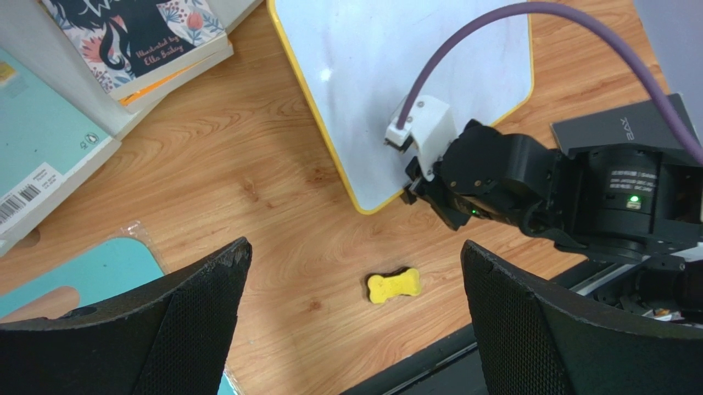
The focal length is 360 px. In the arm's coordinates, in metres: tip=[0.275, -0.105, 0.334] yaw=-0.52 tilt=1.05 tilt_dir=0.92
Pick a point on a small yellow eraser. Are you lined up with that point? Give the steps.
Small yellow eraser: at (391, 286)
Going straight down, the gripper lands at: (298, 254)
Gap right in the picture ≈ 0.122 m
Gap up in the picture ≈ -0.041 m
Picture right, in the arm's axes = (cos(yaw), sin(yaw)) = (cos(-0.52), sin(-0.52)) = (0.868, -0.497)
Picture up, in the arm's axes = (-sin(yaw), cos(yaw)) = (0.497, 0.868)
Move = gap right × picture right + gap up × picture up = 0.122 × (0.868, -0.497) + (-0.041) × (0.497, 0.868) = (0.086, -0.096) m
Target = tip + move = (0.275, -0.105) + (0.086, -0.096) = (0.361, -0.201) m
Distance to move = √(0.086² + (-0.096)²) = 0.129 m
Lined up (within 0.02 m)? 0.129 ≥ 0.02, so no
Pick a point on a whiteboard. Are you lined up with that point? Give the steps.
Whiteboard: at (360, 43)
Going straight down, the gripper lands at: (298, 254)
Gap right in the picture ≈ 0.044 m
Gap up in the picture ≈ 0.213 m
Picture right, in the arm's axes = (cos(yaw), sin(yaw)) = (cos(-0.52), sin(-0.52)) = (0.868, -0.497)
Picture up, in the arm's axes = (-sin(yaw), cos(yaw)) = (0.497, 0.868)
Move = gap right × picture right + gap up × picture up = 0.044 × (0.868, -0.497) + 0.213 × (0.497, 0.868) = (0.144, 0.163) m
Target = tip + move = (0.275, -0.105) + (0.144, 0.163) = (0.419, 0.058) m
Distance to move = √(0.144² + 0.163²) = 0.217 m
Lined up (within 0.02 m)? 0.217 ≥ 0.02, so no
